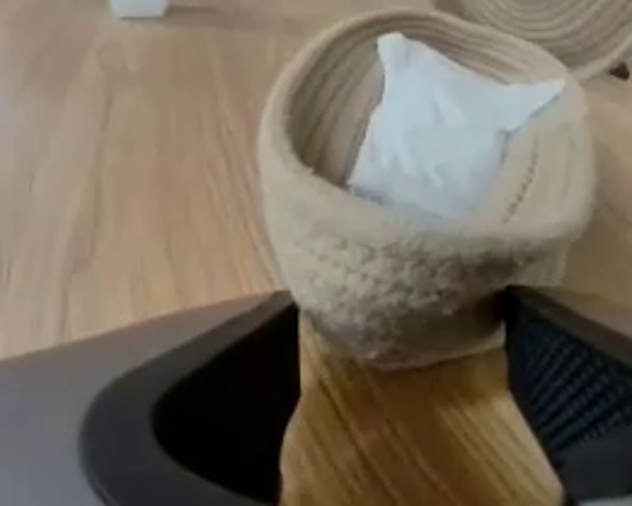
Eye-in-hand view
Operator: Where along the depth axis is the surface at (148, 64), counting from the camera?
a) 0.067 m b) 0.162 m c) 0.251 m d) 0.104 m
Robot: c
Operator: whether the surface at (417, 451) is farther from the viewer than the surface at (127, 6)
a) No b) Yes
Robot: a
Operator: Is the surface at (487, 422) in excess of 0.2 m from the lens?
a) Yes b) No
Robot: b
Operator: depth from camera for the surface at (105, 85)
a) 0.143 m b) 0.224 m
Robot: b
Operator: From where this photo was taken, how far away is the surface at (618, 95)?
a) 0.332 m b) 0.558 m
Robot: a
